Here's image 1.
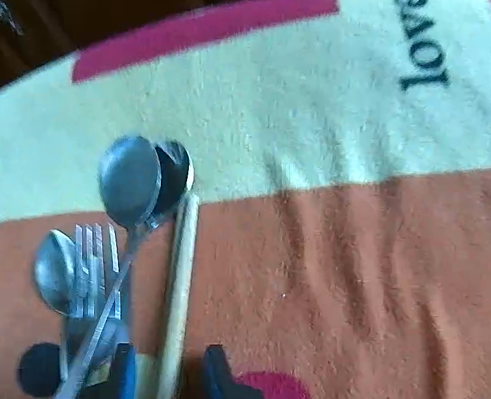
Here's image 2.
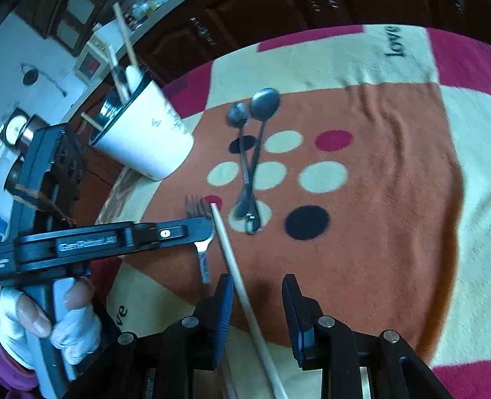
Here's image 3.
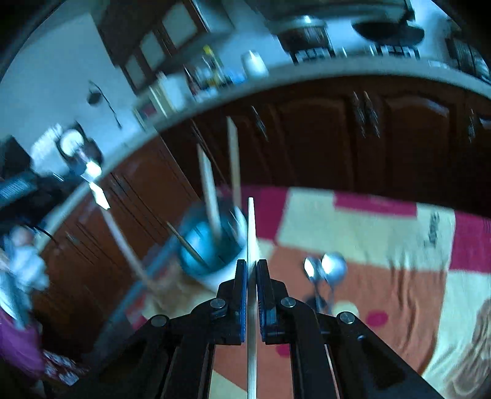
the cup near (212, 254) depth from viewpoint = 31.1 centimetres.
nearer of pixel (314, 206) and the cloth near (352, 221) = The cloth near (352, 221).
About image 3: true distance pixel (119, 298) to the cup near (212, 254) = 124.0 centimetres.
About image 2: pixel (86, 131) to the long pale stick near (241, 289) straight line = 128.8 centimetres.
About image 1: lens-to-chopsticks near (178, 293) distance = 14.0 centimetres.
